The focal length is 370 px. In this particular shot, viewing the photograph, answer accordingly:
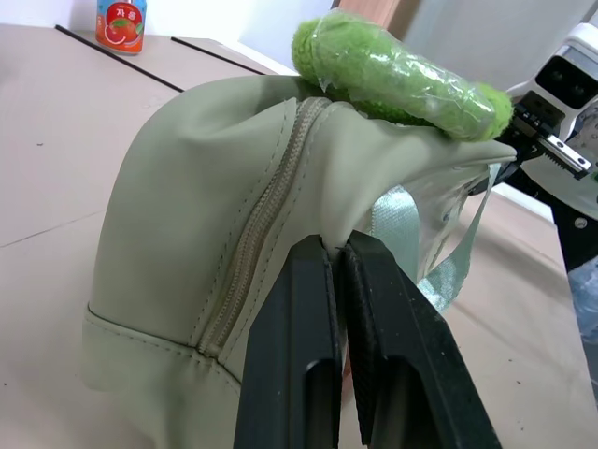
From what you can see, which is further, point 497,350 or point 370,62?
point 497,350

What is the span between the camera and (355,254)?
3.16 inches

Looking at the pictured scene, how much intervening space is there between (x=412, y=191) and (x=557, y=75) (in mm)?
230

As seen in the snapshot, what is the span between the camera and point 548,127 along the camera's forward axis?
0.293 meters

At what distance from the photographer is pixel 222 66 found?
0.665 m

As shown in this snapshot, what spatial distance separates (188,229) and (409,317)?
0.078 metres

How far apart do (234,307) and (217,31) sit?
84.5 centimetres

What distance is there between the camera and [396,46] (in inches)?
4.30

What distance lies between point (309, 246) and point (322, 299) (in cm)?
2.2

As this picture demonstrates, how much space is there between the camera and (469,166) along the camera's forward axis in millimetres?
157

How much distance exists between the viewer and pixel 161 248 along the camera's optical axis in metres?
0.119

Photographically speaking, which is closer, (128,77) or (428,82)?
(428,82)

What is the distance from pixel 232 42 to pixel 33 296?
2.626 ft

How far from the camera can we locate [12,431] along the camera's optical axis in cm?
14.7

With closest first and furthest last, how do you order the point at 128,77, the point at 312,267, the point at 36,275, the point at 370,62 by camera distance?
the point at 312,267
the point at 370,62
the point at 36,275
the point at 128,77

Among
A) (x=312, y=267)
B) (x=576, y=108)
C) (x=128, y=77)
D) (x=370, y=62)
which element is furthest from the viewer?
(x=128, y=77)

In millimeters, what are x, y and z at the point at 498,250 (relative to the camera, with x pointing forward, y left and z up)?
(453, -243, -32)

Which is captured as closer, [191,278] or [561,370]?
[191,278]

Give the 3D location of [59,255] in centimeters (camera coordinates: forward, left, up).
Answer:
(21.9, 14.6, -1.9)

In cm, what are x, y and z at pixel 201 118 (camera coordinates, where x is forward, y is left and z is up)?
(11.7, 3.2, 3.4)

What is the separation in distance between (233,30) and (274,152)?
0.869 meters

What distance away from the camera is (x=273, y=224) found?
11.3 cm

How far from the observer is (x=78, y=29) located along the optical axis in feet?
1.786
